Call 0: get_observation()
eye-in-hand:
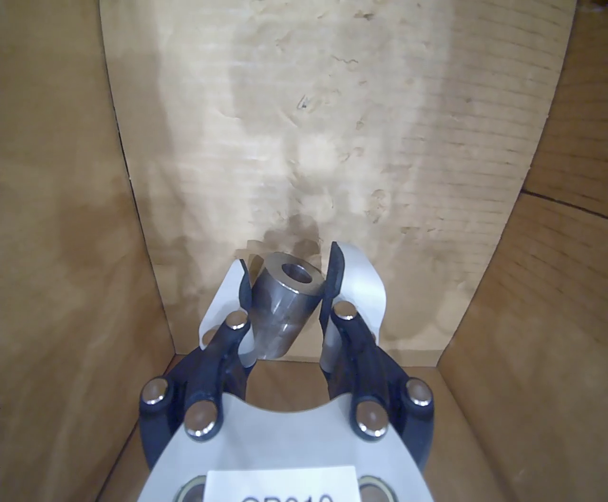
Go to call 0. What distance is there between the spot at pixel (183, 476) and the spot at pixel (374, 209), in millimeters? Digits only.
144
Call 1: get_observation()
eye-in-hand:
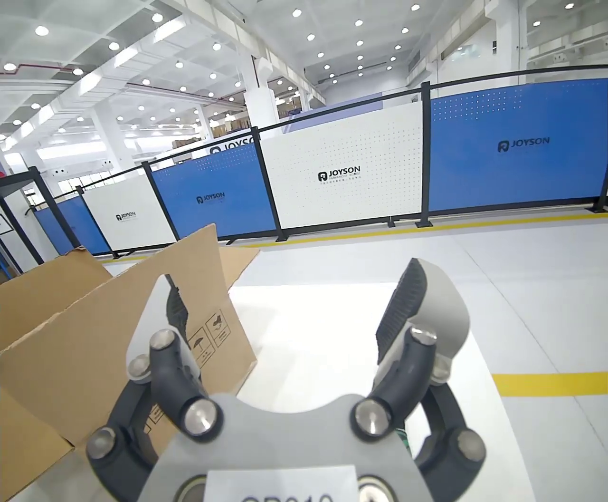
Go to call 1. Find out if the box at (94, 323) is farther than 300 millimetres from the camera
no
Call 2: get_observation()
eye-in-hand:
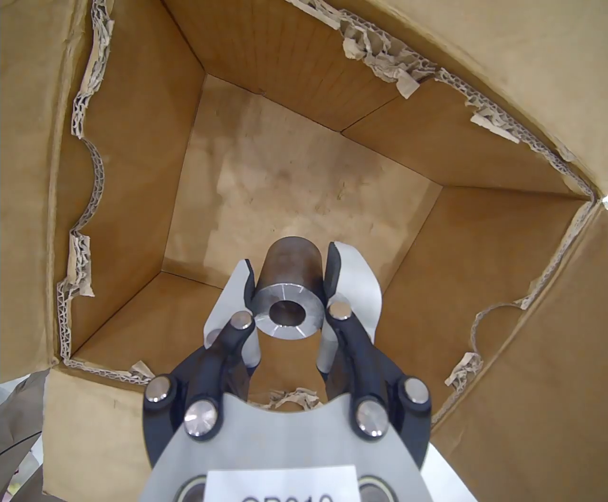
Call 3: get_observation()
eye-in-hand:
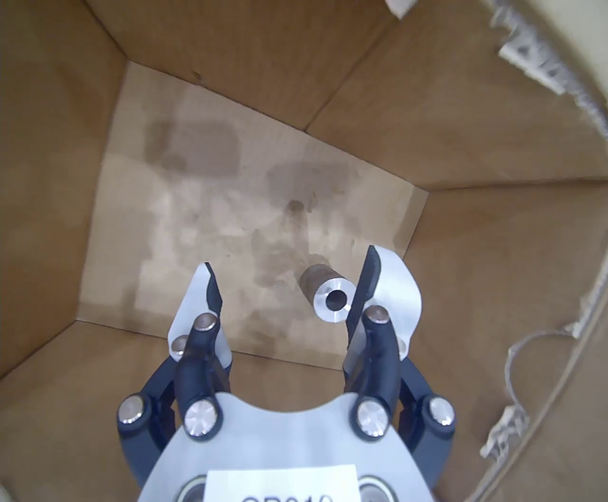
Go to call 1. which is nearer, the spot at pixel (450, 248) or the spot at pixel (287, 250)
spot at pixel (450, 248)
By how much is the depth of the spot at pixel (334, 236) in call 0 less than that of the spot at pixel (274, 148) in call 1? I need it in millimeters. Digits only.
2098
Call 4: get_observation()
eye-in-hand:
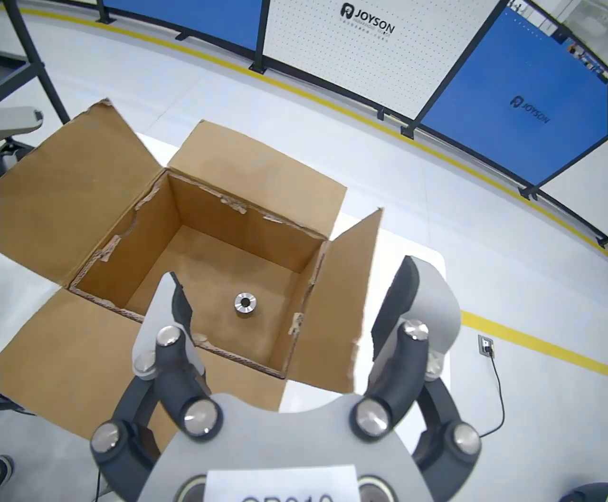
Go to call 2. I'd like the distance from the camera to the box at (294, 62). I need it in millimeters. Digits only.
145
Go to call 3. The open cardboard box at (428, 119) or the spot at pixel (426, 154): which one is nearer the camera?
open cardboard box at (428, 119)
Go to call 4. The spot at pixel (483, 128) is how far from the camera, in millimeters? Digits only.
1930
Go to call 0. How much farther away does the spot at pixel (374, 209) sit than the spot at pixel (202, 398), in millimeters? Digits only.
79
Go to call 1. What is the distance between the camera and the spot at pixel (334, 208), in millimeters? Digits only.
2406
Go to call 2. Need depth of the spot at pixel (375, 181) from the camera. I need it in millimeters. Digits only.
274
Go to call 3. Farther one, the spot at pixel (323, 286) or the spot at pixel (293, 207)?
spot at pixel (293, 207)
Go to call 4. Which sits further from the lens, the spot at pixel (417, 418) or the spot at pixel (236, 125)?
spot at pixel (236, 125)
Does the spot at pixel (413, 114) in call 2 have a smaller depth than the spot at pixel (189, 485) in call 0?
no
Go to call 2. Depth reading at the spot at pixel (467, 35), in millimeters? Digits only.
93
